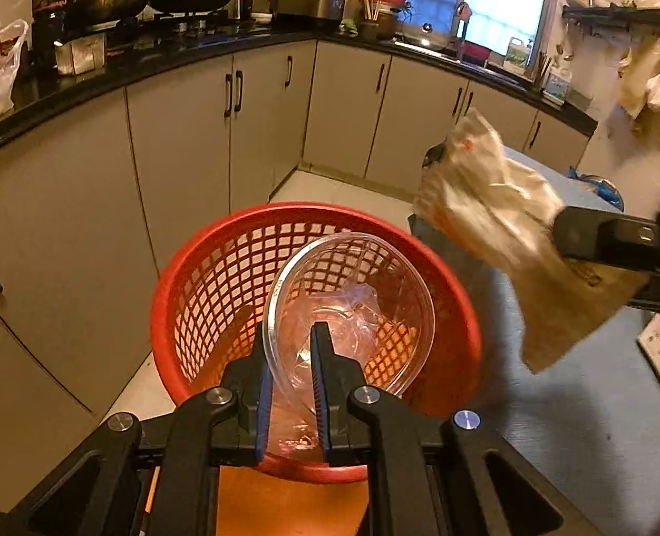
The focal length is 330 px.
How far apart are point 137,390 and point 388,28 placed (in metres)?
1.970

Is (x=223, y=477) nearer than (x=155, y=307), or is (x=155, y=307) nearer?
(x=155, y=307)

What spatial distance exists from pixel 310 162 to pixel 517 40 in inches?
60.80

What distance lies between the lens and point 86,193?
43.5 centimetres

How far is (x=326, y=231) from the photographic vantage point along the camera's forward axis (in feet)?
0.906

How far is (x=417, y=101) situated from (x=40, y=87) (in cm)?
144.1

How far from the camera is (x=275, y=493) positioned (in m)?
0.254

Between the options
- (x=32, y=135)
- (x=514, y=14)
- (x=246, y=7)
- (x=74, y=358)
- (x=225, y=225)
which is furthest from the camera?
(x=514, y=14)

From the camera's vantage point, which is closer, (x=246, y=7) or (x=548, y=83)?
(x=246, y=7)

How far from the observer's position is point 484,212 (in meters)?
0.135

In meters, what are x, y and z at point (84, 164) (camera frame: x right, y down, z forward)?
(-0.406, -0.170, 0.405)

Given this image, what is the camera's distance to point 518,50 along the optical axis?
1.387 metres

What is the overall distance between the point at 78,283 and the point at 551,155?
1869mm

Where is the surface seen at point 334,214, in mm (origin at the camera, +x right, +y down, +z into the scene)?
(4, -44, 268)

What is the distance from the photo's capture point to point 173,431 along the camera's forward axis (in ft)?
0.203

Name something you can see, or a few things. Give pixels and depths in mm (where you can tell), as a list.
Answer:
- packet (496, 219): 129 mm
- clear plastic bowl (348, 314)
- red mesh trash basket (211, 298)
- grey kitchen cabinets (48, 240): 378 mm

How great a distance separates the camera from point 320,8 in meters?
1.120

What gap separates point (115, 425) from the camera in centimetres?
6.0
